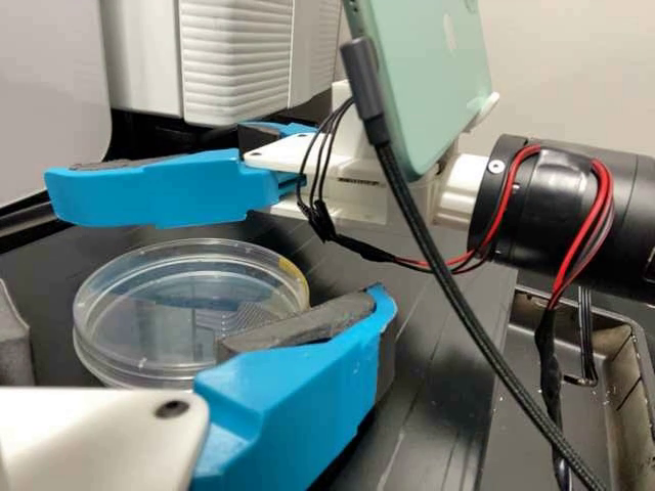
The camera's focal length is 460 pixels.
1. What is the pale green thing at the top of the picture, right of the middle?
A smartphone
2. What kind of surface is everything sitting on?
It is a smooth black surface that looks like a worktop.
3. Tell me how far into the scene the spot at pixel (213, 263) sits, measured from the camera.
About 223 mm
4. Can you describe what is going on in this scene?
Two blue gripper fingers with dark grey pads are near a clear, round petri dish on a dark surface. Behind them is a white and black mechanism with red and black wires, and a pale green phone with a braided cable is mounted on it. White equipment stands in the background.
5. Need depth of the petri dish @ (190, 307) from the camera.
About 194 mm
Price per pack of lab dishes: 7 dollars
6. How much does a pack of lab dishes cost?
A pack of lab dishes costs 7 dollars.
